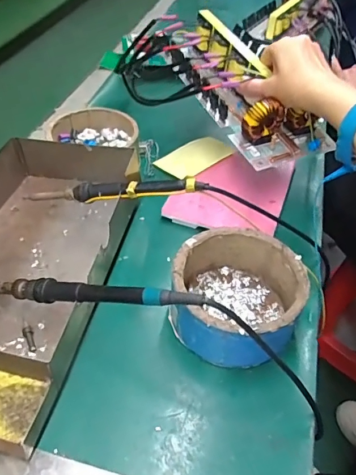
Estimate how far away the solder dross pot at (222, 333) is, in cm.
40.4
